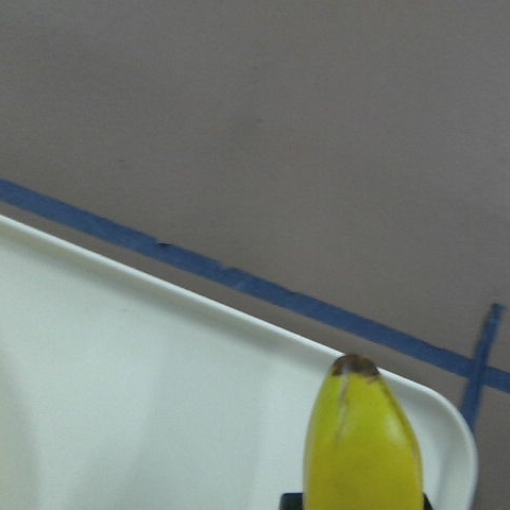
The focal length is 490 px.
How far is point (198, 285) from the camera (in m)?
0.232
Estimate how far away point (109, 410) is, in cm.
21.4
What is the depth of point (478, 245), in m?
0.260
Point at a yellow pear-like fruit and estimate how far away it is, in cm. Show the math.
Position in the image: (363, 457)
Edge pixels: (307, 431), (412, 431)
Apparent size = 412 - 307 = 105 px
Physical size: about 3.1 cm
Distance from the camera = focal length * physical size / apparent size = 490 * 3.1 / 105 = 14.5 cm
